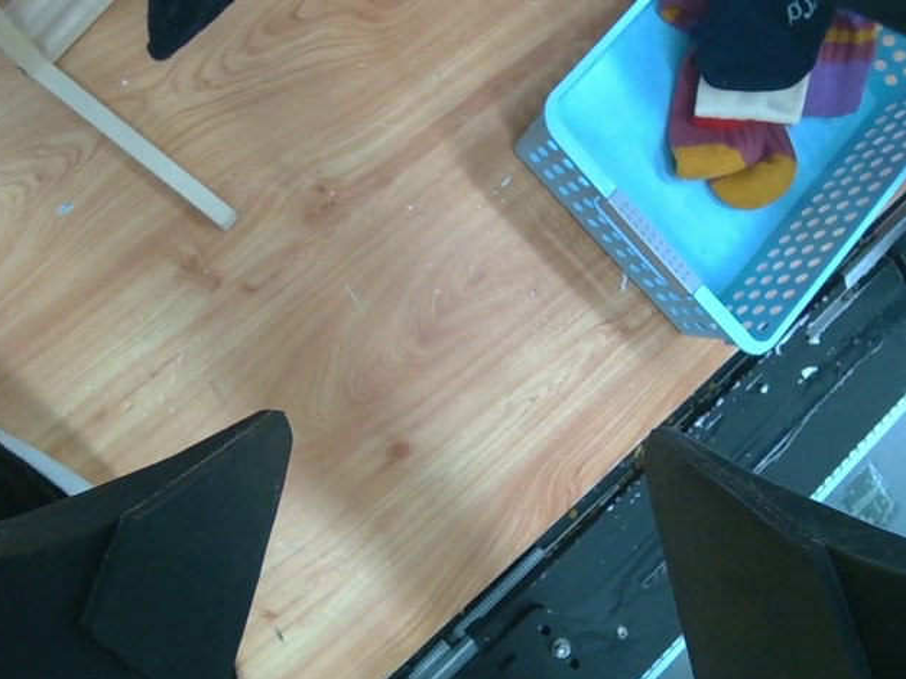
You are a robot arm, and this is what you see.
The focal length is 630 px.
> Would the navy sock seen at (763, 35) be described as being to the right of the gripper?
Yep
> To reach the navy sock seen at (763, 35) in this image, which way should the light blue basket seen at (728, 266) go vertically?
Up
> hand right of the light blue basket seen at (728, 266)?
Nope
